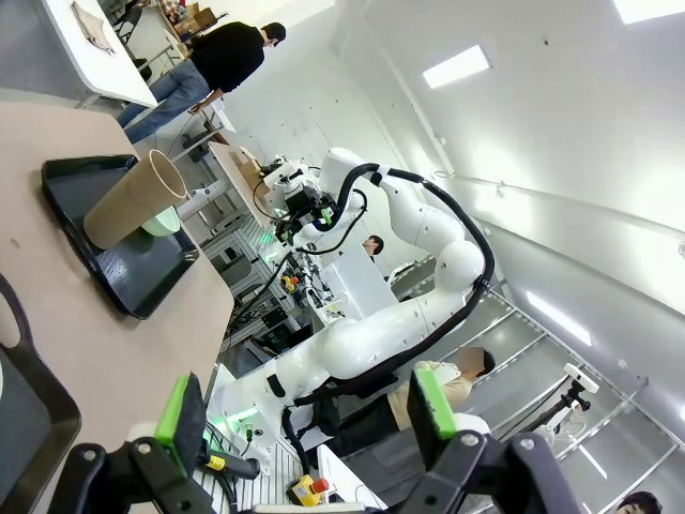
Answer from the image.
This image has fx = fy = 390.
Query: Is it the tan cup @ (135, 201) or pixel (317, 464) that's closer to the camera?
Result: tan cup @ (135, 201)
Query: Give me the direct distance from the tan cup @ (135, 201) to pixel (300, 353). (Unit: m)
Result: 0.53
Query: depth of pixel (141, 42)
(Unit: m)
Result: 3.37
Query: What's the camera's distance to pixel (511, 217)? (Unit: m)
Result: 3.59
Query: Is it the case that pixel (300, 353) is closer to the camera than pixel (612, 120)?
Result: yes
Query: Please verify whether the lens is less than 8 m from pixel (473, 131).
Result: yes
